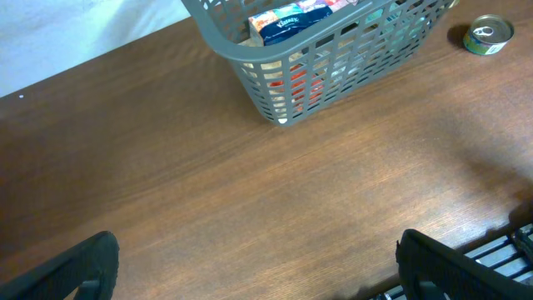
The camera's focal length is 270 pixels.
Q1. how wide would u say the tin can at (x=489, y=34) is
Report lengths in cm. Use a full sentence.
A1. Edge to edge, the tin can at (x=489, y=34) spans 7.1 centimeters.

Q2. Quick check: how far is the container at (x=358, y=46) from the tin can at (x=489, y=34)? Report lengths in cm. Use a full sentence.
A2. The direct distance between the container at (x=358, y=46) and the tin can at (x=489, y=34) works out to 36.6 centimeters.

